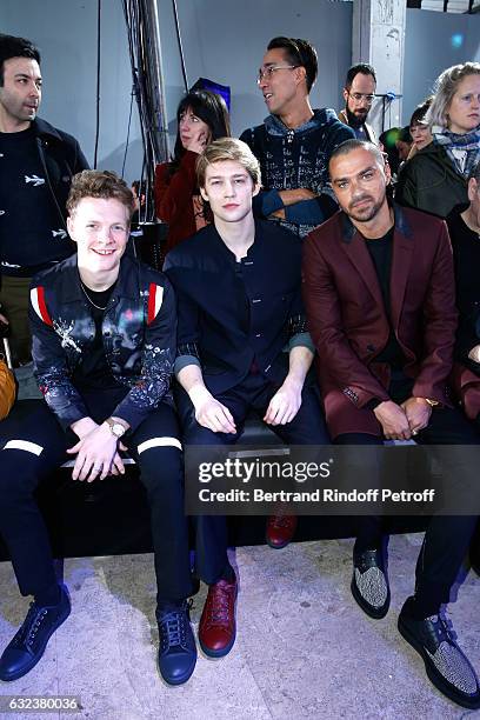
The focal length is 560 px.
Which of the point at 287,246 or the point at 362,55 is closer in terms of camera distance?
the point at 287,246

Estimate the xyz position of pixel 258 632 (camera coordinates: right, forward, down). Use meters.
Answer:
(0.06, 1.97, 0.96)

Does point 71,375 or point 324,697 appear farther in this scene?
point 71,375

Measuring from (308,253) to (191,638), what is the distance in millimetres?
1490

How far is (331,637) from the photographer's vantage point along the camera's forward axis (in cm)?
194

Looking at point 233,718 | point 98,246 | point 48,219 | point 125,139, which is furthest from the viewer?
point 125,139

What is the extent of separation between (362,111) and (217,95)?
226cm

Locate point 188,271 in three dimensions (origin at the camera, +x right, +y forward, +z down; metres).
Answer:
(-0.20, 2.23, -0.36)

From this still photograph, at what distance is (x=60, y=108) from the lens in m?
6.37

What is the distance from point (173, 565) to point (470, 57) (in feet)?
29.4

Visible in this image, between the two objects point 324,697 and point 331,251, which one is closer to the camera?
point 324,697

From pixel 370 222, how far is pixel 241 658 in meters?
1.65

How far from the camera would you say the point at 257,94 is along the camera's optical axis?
7062 millimetres

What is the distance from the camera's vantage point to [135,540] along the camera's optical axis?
2371mm

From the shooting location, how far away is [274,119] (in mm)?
2660

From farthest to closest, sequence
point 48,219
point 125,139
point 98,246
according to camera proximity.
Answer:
point 125,139
point 48,219
point 98,246

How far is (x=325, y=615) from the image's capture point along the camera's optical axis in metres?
2.03

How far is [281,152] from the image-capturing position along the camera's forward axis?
2629 mm

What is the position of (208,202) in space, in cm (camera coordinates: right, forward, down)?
(-14, 243, -69)

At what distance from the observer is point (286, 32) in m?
7.05

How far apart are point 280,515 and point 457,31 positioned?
8347mm

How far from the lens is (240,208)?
2.14m

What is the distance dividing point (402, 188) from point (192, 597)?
219cm
